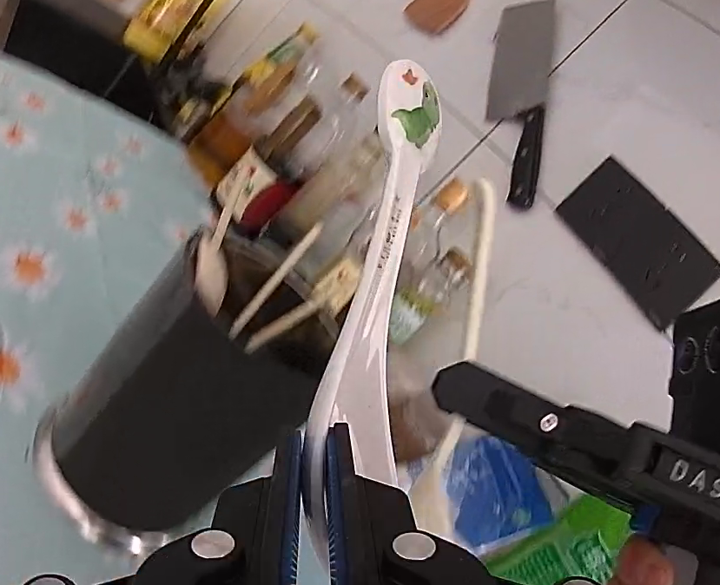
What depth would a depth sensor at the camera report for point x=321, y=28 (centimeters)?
88.0

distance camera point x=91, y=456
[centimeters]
24.6

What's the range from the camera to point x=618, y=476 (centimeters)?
14.9

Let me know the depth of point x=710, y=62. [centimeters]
46.3

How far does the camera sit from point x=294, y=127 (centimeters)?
67.1

